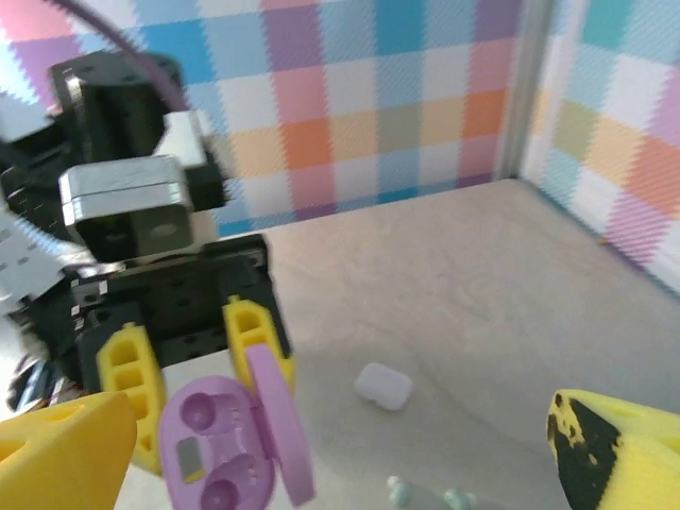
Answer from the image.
I need the actual distance from the point at [528, 105] to the point at [320, 44], not the on-screen one. No need to be exact.
approx 415 millimeters

Work out how far the point at [320, 44] is from the camera's viewpoint. No need to be exact.
I'd estimate 659 millimeters.

What's the distance from my viewpoint to the point at [658, 325]? No need to be exact.
Its depth is about 522 millimeters.

I'd like the distance from the camera to the point at [150, 243]. No need to be exact.
The point at [150, 243] sits about 168 millimeters away.

